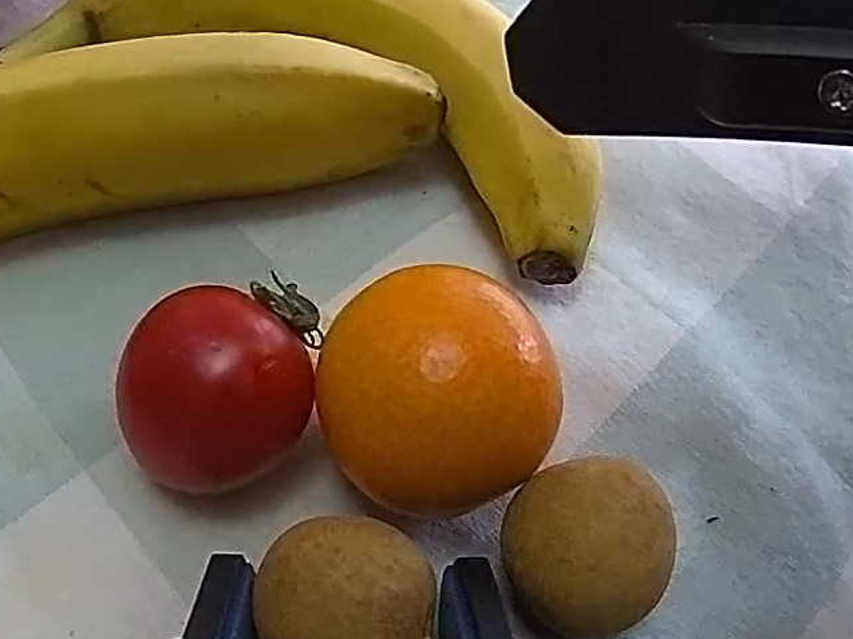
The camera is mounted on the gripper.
To correct an aim that landed on the small brown fruit located at <346, 590> when the tomato located at <212, 395> was the target, which way in the image should it move, left or right? Answer: Left
Suppose a hand passes sideways just in front of the lens, blocking the tomato located at <212, 395> later than the small brown fruit located at <346, 590>. From which side, right or left, did it enter? Answer: Right
Sweeping a ruler's edge top-to-bottom across the picture, which object does it meet first, the tomato located at <212, 395> or the small brown fruit located at <346, 590>? Answer: The tomato
